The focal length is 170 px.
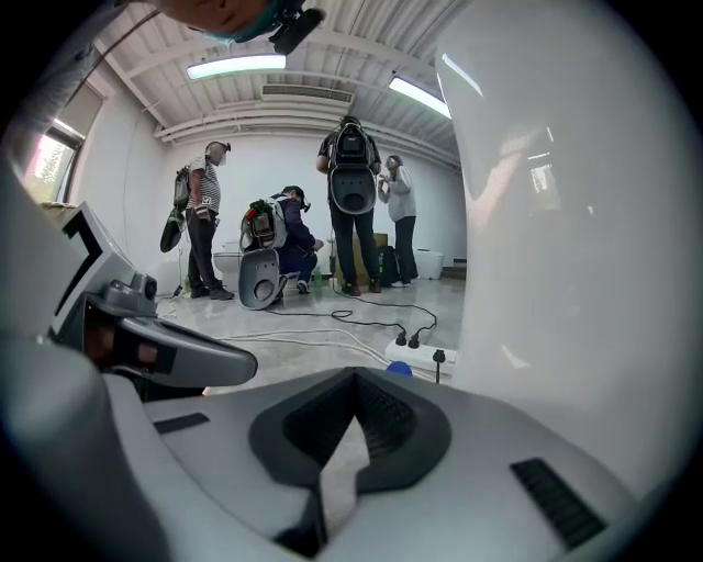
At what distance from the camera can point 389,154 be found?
8.751 feet

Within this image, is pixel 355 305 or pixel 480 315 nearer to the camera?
pixel 480 315

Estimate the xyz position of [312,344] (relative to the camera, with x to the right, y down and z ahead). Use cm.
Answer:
(-15.7, 21.2, 56.1)

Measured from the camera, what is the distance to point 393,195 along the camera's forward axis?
169.9 cm

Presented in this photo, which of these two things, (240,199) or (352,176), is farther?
(240,199)

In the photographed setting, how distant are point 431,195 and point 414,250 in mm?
1361

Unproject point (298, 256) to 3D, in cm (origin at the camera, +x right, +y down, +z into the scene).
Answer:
(-47.3, -22.9, 129.0)

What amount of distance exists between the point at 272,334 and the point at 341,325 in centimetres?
30.0

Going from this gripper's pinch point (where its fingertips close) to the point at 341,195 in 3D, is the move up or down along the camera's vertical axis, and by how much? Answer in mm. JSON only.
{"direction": "up", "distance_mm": 708}

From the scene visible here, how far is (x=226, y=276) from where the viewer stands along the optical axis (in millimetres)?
1559

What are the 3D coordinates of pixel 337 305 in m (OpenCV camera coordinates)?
(-0.126, 0.141, 1.093)

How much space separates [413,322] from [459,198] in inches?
163.12

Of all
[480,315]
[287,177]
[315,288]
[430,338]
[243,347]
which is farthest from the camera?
[287,177]

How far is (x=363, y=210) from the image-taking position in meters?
1.138

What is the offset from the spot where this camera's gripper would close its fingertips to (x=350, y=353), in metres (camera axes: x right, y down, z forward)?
(-0.011, 0.169, 0.401)

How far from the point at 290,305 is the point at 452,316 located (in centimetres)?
101.1

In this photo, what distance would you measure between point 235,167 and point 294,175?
974 mm

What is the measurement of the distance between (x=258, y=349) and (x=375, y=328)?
46.7cm

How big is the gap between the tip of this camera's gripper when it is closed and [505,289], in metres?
0.157

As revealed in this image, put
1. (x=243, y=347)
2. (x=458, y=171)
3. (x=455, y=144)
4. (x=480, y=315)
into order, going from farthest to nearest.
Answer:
(x=458, y=171), (x=455, y=144), (x=243, y=347), (x=480, y=315)

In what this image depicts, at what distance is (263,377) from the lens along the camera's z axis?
36.9cm

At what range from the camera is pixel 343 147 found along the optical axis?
3.542 ft

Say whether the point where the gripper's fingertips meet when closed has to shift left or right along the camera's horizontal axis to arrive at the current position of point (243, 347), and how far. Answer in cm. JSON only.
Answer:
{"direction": "left", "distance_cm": 39.8}

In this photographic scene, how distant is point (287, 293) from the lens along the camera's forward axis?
4.980 ft

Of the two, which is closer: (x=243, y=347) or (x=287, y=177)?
(x=243, y=347)

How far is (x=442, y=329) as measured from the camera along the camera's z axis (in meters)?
0.675

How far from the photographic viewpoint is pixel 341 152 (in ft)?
3.598
